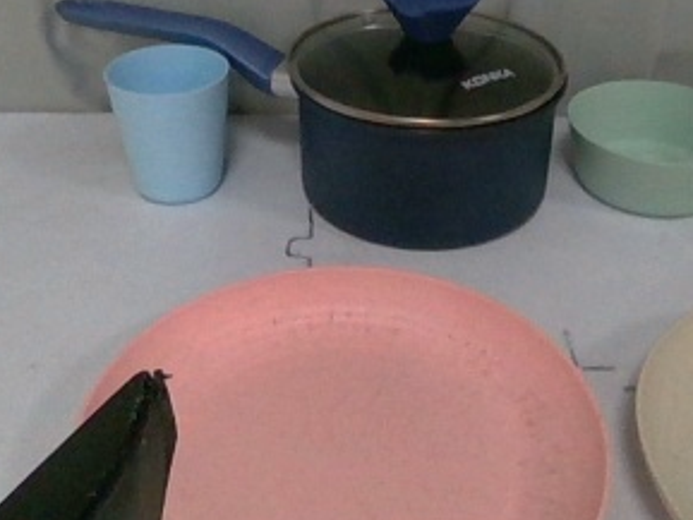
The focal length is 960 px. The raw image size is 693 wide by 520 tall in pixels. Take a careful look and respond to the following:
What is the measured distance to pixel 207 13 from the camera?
0.644m

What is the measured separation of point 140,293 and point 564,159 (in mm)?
305

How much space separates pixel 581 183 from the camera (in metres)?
0.632

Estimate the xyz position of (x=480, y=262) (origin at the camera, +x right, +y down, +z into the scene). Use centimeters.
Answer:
(7.9, 0.1, 56.5)

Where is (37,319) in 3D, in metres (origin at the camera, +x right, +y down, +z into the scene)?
(-0.167, 0.032, 0.521)

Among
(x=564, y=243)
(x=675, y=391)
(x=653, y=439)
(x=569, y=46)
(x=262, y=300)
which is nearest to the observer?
(x=653, y=439)

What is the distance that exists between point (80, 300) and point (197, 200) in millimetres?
114

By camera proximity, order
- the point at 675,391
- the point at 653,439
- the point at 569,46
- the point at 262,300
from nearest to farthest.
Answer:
the point at 653,439
the point at 675,391
the point at 262,300
the point at 569,46

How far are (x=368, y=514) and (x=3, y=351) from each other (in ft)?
0.705

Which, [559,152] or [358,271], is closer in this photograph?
[358,271]

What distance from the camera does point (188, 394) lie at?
46.5 centimetres

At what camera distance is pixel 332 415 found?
459 millimetres

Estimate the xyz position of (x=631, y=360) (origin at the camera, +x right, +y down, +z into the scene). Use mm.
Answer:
(147, 51, 497)

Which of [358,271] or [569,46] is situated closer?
[358,271]

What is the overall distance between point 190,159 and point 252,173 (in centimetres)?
6.0

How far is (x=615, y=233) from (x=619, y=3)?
16.3 centimetres

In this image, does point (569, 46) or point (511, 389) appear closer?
point (511, 389)

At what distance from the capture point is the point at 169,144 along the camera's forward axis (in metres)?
0.582

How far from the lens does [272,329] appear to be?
49.9 centimetres

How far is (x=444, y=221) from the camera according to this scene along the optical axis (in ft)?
1.835

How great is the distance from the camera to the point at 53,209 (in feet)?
1.988

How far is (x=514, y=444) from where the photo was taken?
0.445m

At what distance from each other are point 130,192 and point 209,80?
0.294 ft
